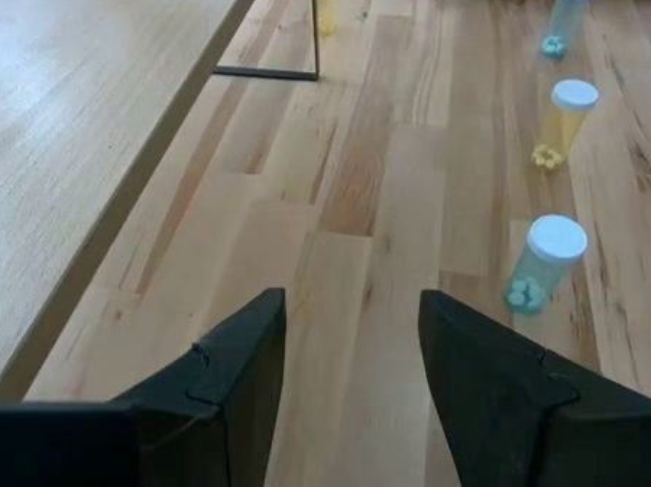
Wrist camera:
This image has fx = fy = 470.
Once the photo is flipped left to right, which side of the frame holds the yellow bottle at x=573, y=96, left or right? -> Left.
Scanning this photo from bottom to top, which of the yellow bottle at x=573, y=96 or the white cap at x=557, y=239 do you reach last? -> The yellow bottle.
